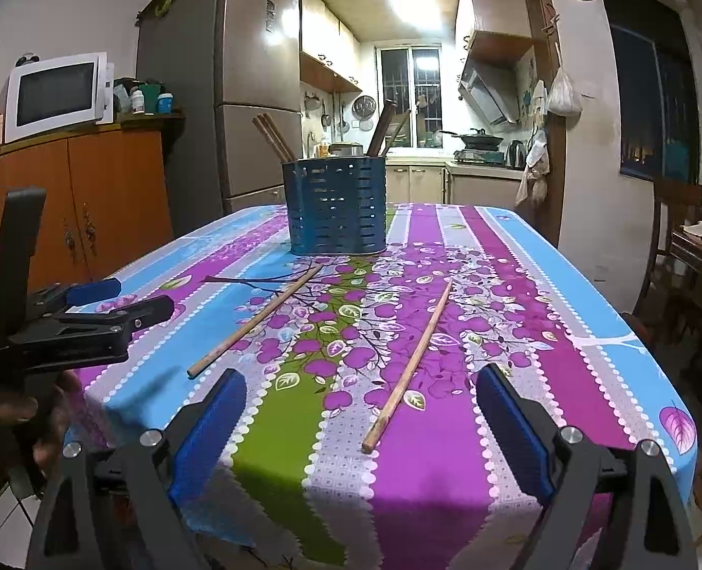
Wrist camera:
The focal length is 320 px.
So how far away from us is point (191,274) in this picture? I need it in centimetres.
42.6 cm.
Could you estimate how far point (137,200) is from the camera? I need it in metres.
0.884 m.
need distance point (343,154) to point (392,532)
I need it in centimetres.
324.4 cm.
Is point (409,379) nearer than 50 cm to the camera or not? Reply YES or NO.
YES.
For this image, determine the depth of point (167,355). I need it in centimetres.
24.5 cm.
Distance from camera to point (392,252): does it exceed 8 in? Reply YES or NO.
YES.
